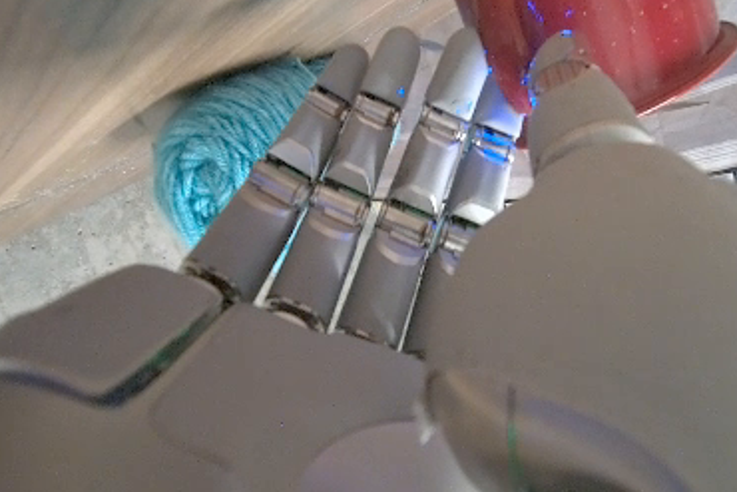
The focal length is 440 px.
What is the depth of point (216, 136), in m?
0.208
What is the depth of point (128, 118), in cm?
21.6
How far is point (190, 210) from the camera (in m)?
0.218
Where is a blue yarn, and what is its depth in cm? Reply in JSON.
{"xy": [218, 134], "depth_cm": 20.9}
